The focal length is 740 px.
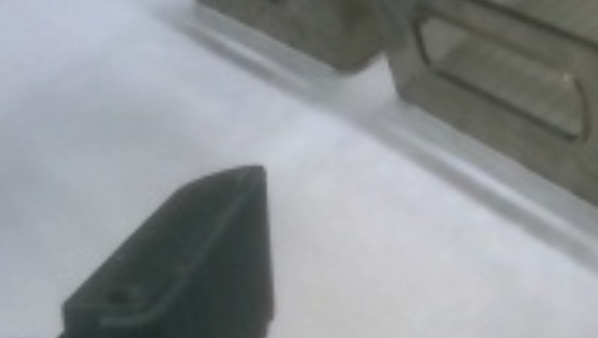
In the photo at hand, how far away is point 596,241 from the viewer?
0.811 ft

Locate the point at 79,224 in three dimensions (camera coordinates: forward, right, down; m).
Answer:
(0.341, -0.092, 0.024)

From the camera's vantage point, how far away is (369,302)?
261 mm

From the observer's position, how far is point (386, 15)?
11.87 inches

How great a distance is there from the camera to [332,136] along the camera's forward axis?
33.3 centimetres

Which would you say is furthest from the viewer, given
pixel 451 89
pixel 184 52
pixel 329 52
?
pixel 184 52

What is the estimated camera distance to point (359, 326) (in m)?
0.255

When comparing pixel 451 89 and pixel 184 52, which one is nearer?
pixel 451 89

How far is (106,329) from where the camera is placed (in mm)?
67

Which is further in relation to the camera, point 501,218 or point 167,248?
point 501,218

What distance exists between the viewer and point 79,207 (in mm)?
351

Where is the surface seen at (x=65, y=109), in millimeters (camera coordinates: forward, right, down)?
(414, -118, -31)

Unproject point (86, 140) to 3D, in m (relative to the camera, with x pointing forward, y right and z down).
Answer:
(0.388, -0.101, -0.014)

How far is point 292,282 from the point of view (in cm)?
28.0

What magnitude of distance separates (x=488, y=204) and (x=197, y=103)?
0.170 metres

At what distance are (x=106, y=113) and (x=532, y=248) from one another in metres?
0.239

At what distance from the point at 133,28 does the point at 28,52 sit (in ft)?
0.212

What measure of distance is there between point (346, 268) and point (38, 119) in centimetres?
21.4

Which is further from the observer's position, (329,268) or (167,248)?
(329,268)

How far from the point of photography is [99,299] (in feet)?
0.229

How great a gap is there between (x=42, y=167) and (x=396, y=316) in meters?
0.208

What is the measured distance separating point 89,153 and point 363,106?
13.5 centimetres

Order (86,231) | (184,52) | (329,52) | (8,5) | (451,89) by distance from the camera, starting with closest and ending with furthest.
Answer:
(451,89) → (86,231) → (329,52) → (184,52) → (8,5)
